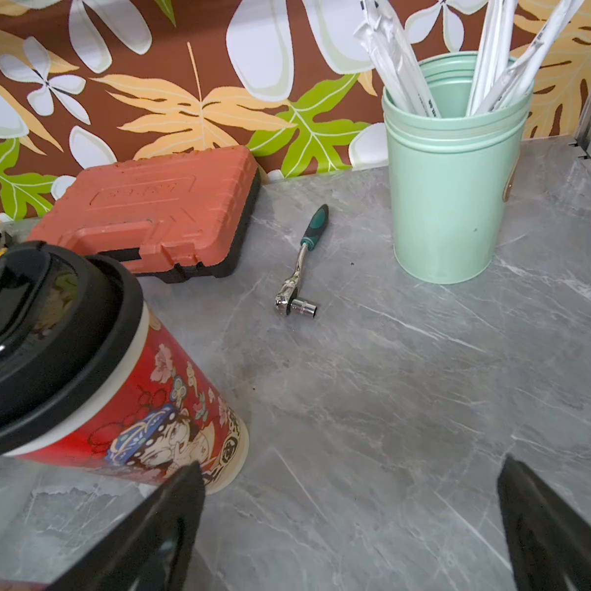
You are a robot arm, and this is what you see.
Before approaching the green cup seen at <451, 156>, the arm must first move 2.9 inches to the right and 2.5 inches up.
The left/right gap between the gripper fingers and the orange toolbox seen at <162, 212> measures 8.4 inches to the left.
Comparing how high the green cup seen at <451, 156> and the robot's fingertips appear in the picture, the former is higher.
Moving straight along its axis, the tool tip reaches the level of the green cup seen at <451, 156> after 7.4 inches.
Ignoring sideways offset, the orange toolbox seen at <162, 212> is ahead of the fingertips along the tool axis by 12.7 inches.
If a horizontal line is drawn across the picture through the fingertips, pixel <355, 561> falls below it.
